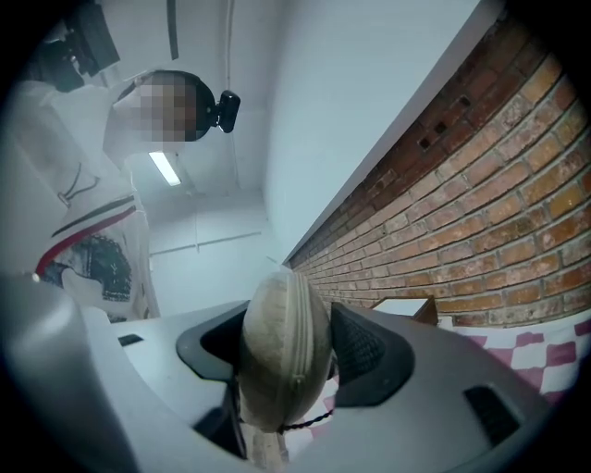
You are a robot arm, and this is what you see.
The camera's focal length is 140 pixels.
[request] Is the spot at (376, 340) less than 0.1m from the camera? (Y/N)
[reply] Y.
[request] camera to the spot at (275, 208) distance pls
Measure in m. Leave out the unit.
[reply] 1.899
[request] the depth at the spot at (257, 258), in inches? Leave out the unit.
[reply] 93.1
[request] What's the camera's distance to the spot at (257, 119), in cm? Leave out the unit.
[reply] 141.4
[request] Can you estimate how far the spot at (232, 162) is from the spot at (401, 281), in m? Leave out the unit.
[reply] 2.463
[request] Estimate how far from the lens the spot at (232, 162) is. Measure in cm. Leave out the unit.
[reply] 195.5
